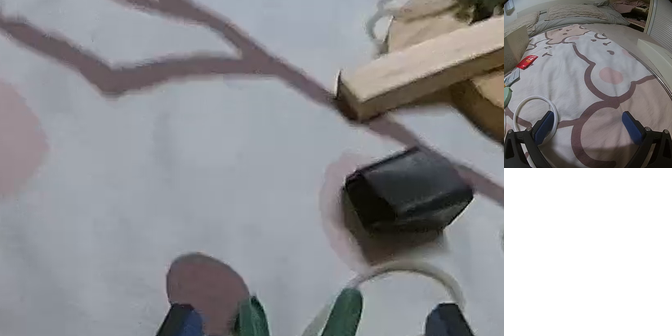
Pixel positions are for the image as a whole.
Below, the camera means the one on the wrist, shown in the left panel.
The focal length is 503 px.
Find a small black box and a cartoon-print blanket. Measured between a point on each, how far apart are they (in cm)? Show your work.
Small black box: at (405, 194), depth ≈ 14.3 cm
Cartoon-print blanket: at (29, 39), depth ≈ 15.9 cm
Gap in the image plane ≈ 14.3 cm
Depth gap = 15.9 - 14.3 = 1.6 cm
Distance = sqrt(gap in the image plane^2 + depth gap^2) = sqrt(14.3^2 + 1.6^2) = 14.4 cm
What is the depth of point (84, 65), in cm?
16.1
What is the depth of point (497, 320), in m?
0.145
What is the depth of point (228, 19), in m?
0.205
